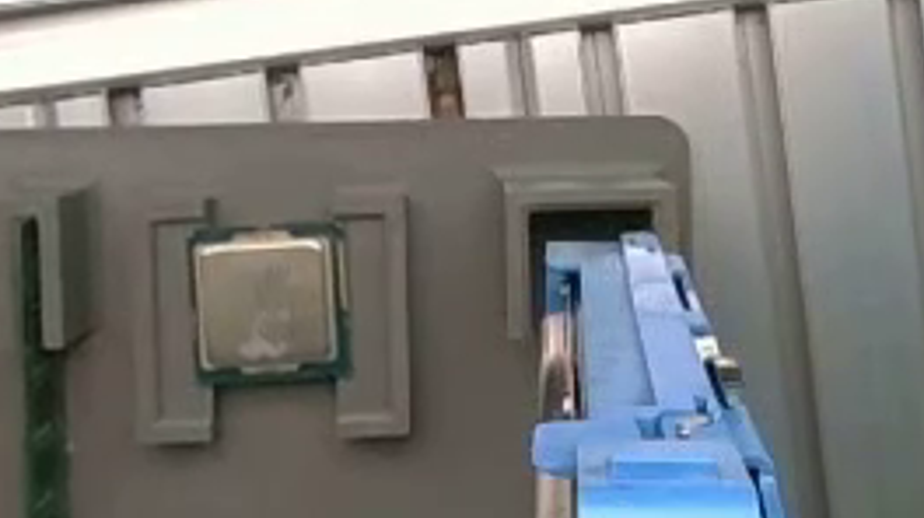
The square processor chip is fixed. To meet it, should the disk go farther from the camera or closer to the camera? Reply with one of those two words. Farther.
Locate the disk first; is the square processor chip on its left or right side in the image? Left.
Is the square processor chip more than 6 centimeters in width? No.
